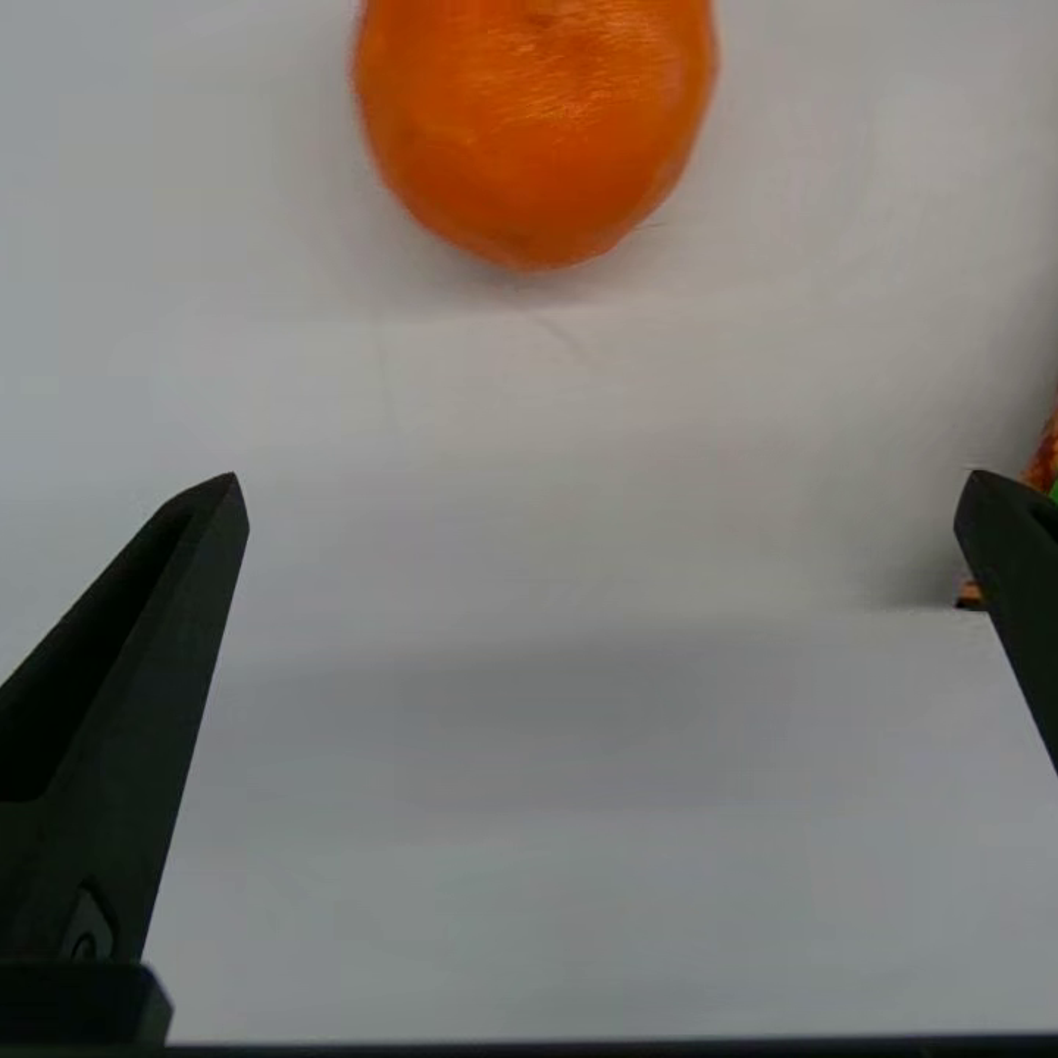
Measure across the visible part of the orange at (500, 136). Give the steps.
Physical span ≈ 6.4 cm
Edges: (363, 136), (697, 136)
Span in pixels = 697 - 363 = 334 px
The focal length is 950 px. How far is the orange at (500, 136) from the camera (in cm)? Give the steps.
Distance from the camera = focal length · physical span / span in pixels = 950 · 6.4 / 334 = 18.2 cm
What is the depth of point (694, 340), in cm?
24.2
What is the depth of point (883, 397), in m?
0.244
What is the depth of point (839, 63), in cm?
22.8
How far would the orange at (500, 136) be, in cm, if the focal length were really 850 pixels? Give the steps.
Distance from the camera = focal length · physical span / span in pixels = 850 · 6.4 / 334 = 16.3 cm
